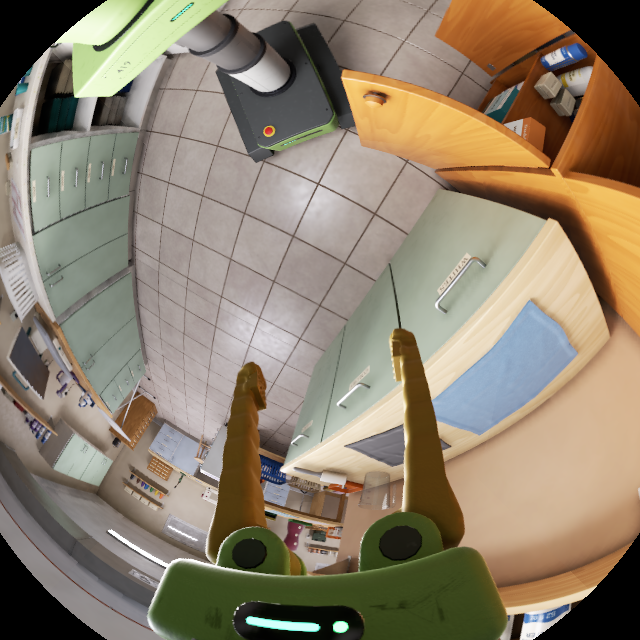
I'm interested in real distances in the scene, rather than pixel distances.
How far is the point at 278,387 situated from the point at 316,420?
108.4 centimetres

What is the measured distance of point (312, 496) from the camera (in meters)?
4.122

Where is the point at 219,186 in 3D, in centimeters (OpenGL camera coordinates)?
(-55.0, 73.1, -104.0)

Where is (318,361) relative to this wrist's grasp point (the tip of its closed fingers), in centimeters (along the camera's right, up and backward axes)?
(-1.4, -24.0, -132.2)

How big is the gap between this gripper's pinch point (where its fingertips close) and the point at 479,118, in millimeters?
368

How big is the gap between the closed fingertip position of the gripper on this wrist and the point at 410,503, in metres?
0.131

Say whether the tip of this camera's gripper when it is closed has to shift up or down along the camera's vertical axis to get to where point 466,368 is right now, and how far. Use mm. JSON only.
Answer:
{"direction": "down", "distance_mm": 65}

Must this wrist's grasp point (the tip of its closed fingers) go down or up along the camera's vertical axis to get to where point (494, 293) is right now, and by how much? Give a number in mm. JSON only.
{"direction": "up", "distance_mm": 75}

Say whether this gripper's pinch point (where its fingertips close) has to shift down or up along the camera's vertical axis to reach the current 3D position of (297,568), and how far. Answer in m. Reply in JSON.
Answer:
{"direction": "down", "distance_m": 0.034}

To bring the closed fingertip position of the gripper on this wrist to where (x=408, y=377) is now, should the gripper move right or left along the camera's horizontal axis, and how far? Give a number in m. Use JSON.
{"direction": "right", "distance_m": 0.039}

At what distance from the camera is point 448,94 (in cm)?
56.4

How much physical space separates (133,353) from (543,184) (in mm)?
2932

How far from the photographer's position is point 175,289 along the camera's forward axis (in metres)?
1.527

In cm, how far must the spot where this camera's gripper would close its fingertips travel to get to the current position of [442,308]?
37.0

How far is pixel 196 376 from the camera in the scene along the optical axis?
7.084 feet

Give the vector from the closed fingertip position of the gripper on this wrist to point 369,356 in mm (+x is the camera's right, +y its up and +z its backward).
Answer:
(156, -88, -564)

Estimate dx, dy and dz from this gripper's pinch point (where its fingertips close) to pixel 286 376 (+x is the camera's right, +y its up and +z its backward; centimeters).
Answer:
(-27.2, -42.1, -163.1)

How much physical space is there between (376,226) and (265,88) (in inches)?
31.21

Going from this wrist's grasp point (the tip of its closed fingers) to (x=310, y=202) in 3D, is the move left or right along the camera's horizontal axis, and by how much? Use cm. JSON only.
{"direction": "left", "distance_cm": 5.1}

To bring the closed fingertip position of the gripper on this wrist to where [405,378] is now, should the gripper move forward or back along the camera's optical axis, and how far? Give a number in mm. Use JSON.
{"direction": "back", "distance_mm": 65}
